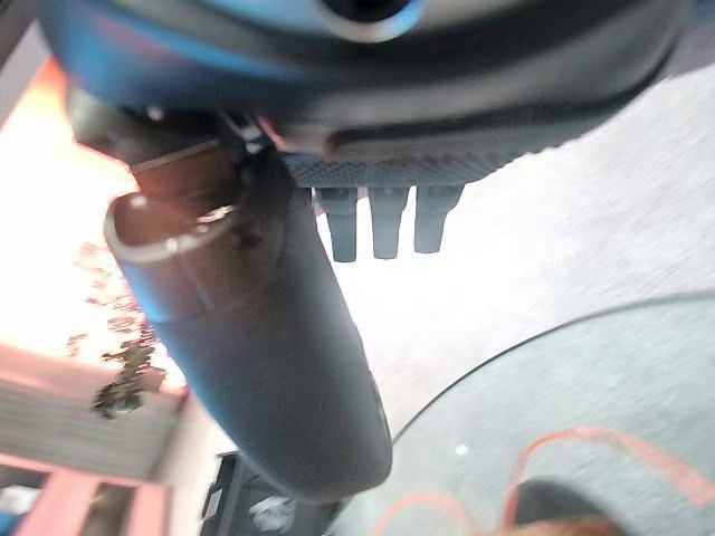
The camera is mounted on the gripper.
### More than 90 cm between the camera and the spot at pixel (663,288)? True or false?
False.

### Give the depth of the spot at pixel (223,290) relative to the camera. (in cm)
Depth: 6.3 cm.

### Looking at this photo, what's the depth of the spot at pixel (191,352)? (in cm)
Its depth is about 6.8 cm.

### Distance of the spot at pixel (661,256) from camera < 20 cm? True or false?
False.

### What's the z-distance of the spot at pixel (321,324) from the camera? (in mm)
The depth is 75 mm.

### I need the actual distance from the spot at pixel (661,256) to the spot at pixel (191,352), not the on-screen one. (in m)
Close to 0.650 m.

